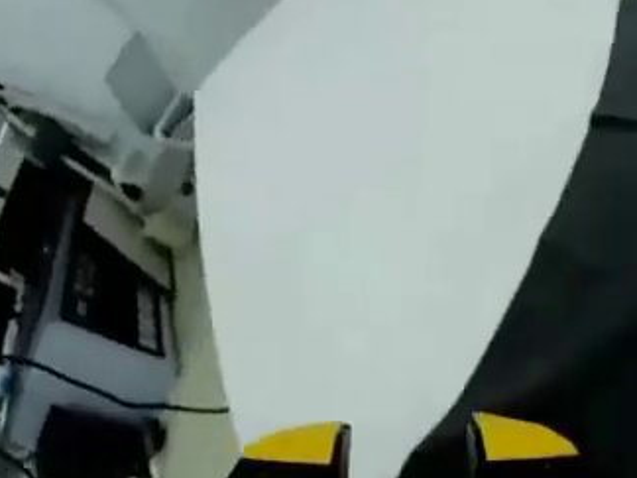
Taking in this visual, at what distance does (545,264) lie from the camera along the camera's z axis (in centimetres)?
17.9

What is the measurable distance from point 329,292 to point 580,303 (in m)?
0.165

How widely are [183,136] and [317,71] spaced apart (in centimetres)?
152.0

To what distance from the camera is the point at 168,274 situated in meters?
2.285

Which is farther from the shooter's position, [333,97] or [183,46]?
[183,46]

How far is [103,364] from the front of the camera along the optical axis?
1635mm

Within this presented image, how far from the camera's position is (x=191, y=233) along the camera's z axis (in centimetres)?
229.9

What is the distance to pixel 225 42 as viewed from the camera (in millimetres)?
2211

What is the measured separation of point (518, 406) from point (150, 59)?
6.363ft

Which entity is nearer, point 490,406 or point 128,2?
point 490,406

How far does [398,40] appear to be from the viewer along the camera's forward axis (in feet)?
1.210

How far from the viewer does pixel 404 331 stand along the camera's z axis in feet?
0.740

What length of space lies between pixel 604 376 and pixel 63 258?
6.614 feet

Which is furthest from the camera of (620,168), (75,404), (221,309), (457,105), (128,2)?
(128,2)

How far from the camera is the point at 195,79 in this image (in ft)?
7.479

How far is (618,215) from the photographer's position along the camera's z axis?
15.8 cm

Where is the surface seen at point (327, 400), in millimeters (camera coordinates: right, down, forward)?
(2, 98, 243)

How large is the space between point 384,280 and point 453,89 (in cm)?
15.0

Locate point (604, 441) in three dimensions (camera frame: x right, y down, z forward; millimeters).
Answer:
(111, 85, 125)

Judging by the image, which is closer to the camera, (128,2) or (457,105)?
(457,105)

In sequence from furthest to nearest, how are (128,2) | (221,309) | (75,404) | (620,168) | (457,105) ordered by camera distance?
(128,2) → (75,404) → (221,309) → (457,105) → (620,168)

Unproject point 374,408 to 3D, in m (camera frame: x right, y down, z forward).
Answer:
(0.028, 0.094, 0.217)

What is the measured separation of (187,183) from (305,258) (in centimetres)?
168.5
